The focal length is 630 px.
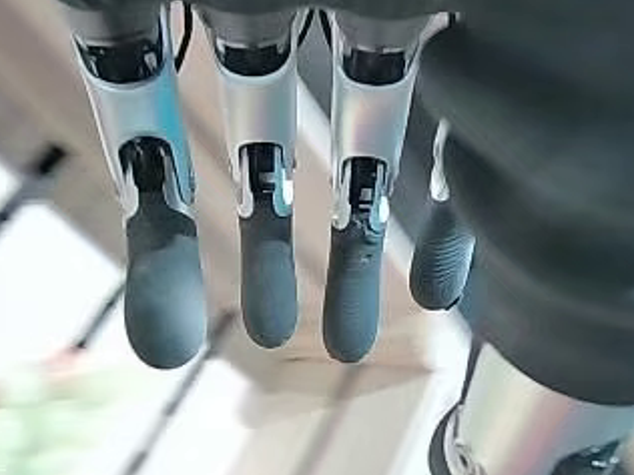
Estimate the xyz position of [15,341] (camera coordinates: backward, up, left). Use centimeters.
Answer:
(-31.9, -5.4, 15.8)

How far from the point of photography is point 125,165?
0.145 metres

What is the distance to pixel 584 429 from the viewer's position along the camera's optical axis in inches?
3.71

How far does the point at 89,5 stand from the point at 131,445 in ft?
1.038

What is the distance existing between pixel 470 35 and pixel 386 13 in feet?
0.071

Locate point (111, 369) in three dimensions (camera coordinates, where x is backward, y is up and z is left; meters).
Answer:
(-0.354, -0.076, 0.121)

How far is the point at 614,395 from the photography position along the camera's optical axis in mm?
82

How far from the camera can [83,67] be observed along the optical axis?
0.425ft

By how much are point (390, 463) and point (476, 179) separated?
31.3 cm

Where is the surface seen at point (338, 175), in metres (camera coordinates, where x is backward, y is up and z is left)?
(-0.163, 0.015, -0.005)

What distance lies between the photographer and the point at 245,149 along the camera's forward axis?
16.1 centimetres

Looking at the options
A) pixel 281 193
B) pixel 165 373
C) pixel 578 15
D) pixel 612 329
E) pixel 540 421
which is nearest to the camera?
pixel 578 15

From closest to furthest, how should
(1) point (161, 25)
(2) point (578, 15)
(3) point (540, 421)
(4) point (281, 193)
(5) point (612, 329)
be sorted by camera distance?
(2) point (578, 15)
(5) point (612, 329)
(3) point (540, 421)
(1) point (161, 25)
(4) point (281, 193)

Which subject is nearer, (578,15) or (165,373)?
(578,15)

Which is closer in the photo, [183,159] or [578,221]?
[578,221]

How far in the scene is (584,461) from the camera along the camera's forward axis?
10.2 centimetres

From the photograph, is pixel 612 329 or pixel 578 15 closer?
pixel 578 15

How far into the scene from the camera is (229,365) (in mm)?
418

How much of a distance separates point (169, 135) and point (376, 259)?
6.0cm

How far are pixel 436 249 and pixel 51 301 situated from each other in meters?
0.246

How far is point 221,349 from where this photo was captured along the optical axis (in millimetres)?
416

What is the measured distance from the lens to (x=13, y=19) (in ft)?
1.088
